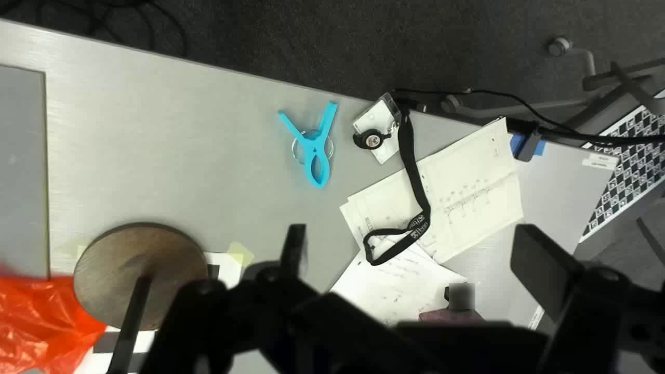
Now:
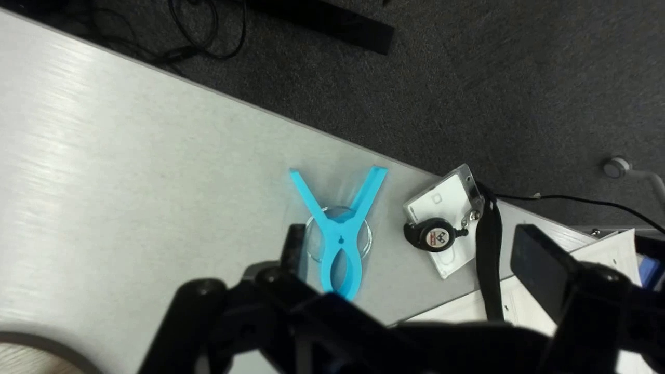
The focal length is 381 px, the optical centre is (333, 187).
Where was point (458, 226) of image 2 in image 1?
[385, 132]
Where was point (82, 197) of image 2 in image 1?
[159, 145]
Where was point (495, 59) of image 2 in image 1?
out of view
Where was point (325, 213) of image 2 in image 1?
[303, 135]
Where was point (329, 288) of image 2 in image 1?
[312, 178]
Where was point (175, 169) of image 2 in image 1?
[209, 120]
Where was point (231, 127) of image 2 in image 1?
[238, 90]
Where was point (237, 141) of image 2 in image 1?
[243, 97]
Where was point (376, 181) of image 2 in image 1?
[332, 112]
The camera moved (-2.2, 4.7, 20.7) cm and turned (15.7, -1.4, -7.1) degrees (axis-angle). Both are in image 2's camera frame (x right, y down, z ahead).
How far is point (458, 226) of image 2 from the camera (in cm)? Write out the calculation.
Match in image 1: (385, 132)
Lens distortion: small
Corrected for the turn = (385, 132) rotated by (-15.7, 1.4, 7.1) degrees = (395, 244)
Parallax in x = 395 - 458 = -63 px
Pixels from centre = 395 - 333 = 62 px
Depth = (focal length * move right - pixels from centre * move ahead) / parallax = (381 * (-2.2) - 62 * 20.7) / (-63) = (-838.2 - 1283.4) / (-63) = -2121.6 / (-63) = 33.7 cm
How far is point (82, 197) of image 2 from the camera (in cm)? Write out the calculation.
Match in image 1: (159, 145)
Lens distortion: small
Corrected for the turn = (159, 145) rotated by (-15.7, 1.4, 7.1) degrees = (170, 229)
Parallax in x = 170 - 82 = 88 px
Pixels from centre = 170 - 333 = -163 px
Depth = (focal length * move right - pixels from centre * move ahead) / parallax = (381 * (-2.2) - (-163) * 20.7) / 88 = (-838.2 - (-3374.1)) / 88 = 2535.9 / 88 = 28.8 cm
